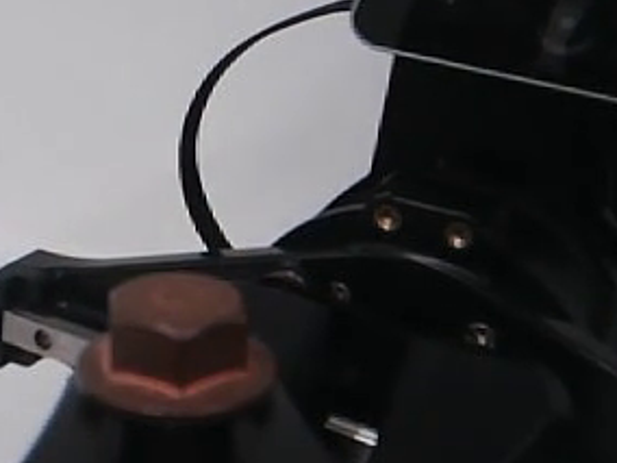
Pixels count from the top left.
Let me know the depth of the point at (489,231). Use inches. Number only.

7.6

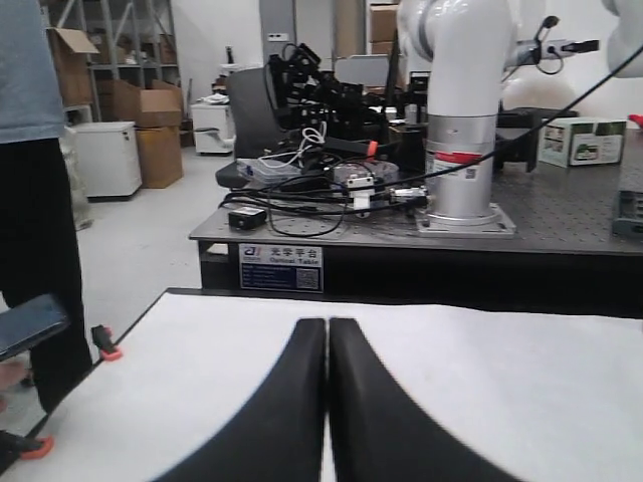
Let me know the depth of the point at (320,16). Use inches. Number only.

205.8

